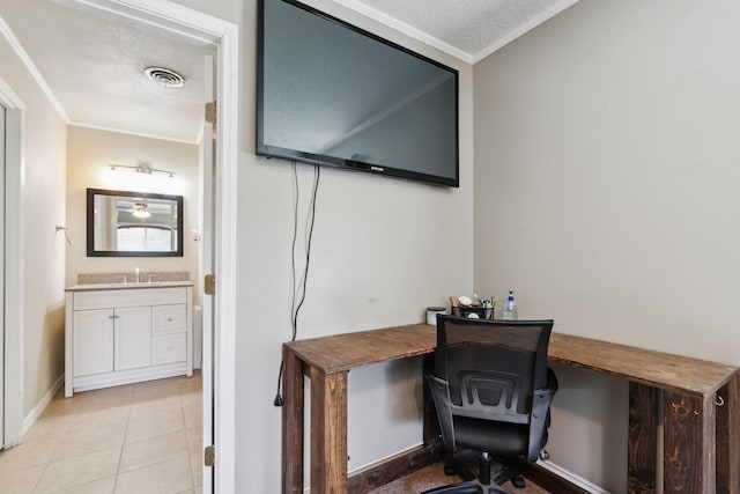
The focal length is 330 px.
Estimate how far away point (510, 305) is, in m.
1.940
